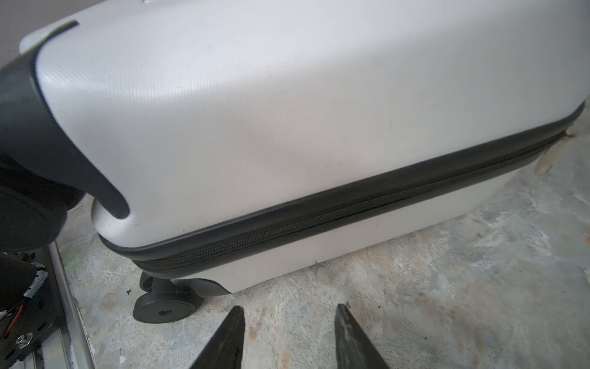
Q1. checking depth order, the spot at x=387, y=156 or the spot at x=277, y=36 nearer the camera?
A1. The spot at x=277, y=36

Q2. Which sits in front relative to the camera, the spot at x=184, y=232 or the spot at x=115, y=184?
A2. The spot at x=115, y=184

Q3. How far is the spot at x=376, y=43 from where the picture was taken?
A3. Around 84 millimetres

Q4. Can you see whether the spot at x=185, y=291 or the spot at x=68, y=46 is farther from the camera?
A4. The spot at x=185, y=291

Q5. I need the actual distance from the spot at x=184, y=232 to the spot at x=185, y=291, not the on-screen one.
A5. Around 116 millimetres

